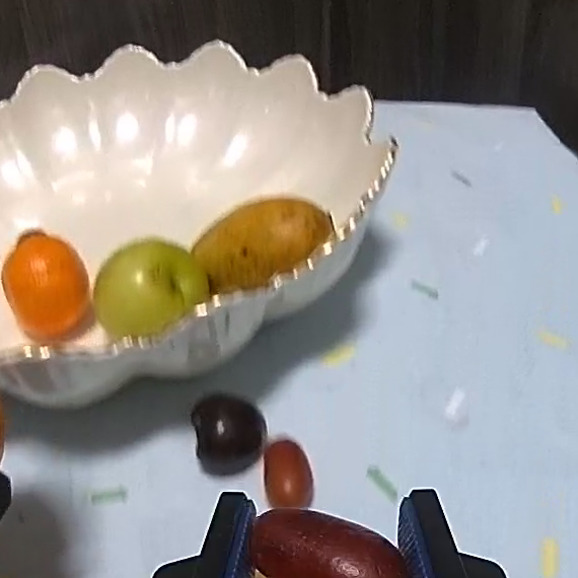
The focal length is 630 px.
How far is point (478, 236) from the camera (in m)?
0.327
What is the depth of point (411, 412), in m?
0.244
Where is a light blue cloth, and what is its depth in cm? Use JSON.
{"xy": [571, 409], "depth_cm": 24.2}
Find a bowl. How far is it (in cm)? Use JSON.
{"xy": [115, 155], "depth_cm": 36.5}
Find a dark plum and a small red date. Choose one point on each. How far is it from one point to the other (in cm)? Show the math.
Dark plum: at (228, 431), depth ≈ 21.7 cm
Small red date: at (287, 472), depth ≈ 21.2 cm
Offset across the image ≈ 2.5 cm
Depth offset = 21.7 − 21.2 = 0.5 cm
Distance = √(offset across the image² + depth offset²) = √(2.5² + 0.5²) = 2.5 cm
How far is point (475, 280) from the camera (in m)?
0.301
